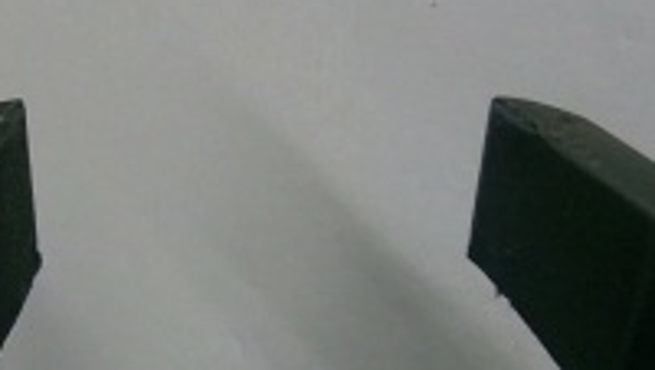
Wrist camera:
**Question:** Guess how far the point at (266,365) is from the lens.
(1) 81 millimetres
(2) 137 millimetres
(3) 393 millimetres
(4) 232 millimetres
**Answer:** (2)

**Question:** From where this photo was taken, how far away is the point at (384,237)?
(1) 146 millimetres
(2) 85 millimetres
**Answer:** (1)

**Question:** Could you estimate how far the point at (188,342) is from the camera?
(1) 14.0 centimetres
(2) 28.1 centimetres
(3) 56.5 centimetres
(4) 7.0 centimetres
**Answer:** (1)

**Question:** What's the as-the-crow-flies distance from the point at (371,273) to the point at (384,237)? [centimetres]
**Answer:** 0.8 centimetres.

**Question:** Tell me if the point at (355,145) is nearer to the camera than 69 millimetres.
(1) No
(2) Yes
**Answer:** (1)

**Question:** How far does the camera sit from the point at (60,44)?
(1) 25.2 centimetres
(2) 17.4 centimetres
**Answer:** (2)

